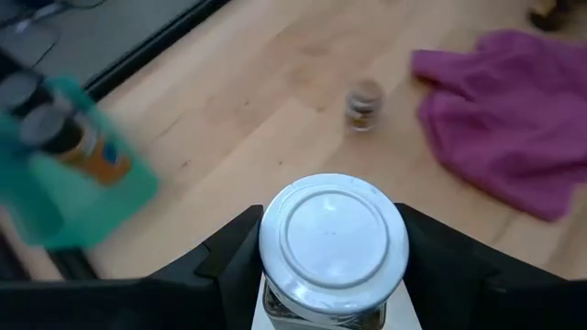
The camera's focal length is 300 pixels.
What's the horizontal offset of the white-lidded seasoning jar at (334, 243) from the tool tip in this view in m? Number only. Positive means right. +0.001
